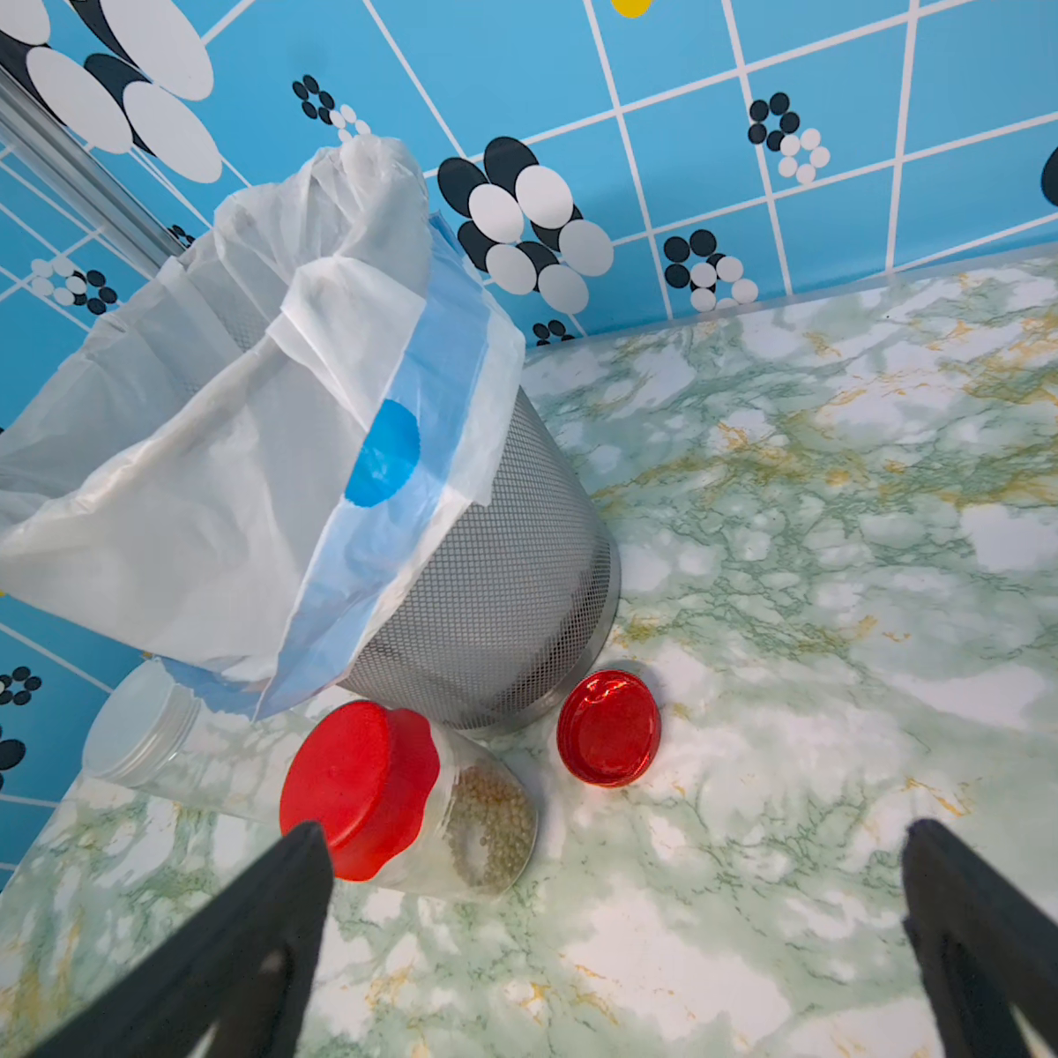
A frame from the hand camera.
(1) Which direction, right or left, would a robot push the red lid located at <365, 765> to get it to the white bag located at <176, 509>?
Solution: left
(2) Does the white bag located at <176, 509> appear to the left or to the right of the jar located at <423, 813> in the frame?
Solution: left
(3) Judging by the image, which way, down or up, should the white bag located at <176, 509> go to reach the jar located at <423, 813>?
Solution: down
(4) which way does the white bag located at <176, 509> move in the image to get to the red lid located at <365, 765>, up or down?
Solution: down
